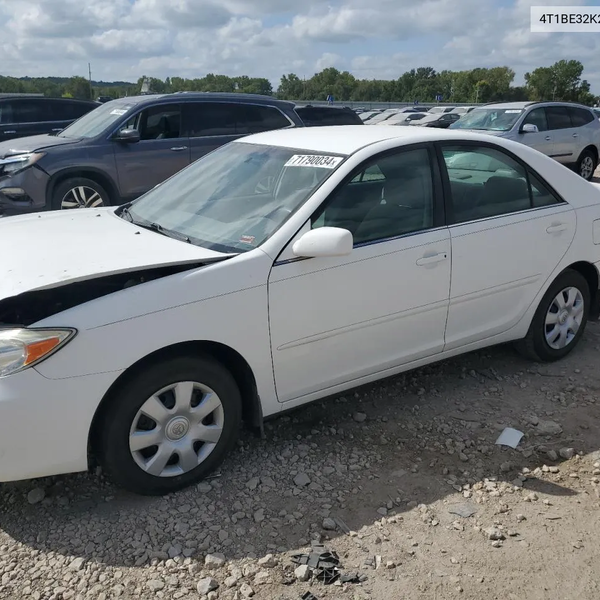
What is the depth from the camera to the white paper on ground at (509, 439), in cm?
376.4
